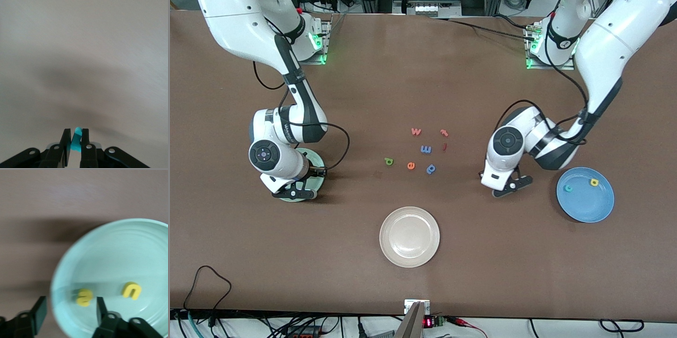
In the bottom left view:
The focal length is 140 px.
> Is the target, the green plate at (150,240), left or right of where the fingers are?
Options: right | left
right
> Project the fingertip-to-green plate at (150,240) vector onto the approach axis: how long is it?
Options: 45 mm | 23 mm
23 mm
